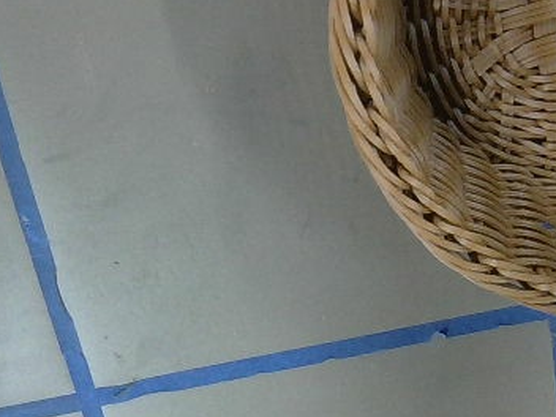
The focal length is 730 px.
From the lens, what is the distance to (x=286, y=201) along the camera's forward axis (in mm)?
340

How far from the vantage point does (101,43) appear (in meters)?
0.323

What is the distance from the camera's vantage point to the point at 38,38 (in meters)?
0.322

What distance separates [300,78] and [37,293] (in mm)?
158

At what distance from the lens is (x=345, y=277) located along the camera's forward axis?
1.142 feet

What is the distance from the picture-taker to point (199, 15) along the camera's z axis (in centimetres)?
32.1

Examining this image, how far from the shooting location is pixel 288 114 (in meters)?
0.331

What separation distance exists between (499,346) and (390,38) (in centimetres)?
16.4

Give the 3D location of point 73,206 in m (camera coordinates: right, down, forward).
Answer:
(-0.093, -0.001, 0.339)

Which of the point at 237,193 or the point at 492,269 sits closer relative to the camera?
the point at 492,269

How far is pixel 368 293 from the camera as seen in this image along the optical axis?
350mm

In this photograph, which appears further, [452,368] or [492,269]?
[452,368]

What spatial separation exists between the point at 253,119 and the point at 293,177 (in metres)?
0.032

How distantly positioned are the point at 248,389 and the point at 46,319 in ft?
0.337

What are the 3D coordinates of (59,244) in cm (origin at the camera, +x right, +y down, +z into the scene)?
(-10.1, 1.7, 34.2)

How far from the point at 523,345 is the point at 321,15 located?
0.612 ft

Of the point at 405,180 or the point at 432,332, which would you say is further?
the point at 432,332

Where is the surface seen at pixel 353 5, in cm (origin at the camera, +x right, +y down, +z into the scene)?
(2.6, -7.0, 25.7)

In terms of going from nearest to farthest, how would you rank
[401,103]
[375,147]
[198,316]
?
[375,147], [401,103], [198,316]

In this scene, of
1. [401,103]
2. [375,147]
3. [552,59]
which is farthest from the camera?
[552,59]

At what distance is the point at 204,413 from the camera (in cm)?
36.3

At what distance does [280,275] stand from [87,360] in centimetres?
10.3

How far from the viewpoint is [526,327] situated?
35.6 cm
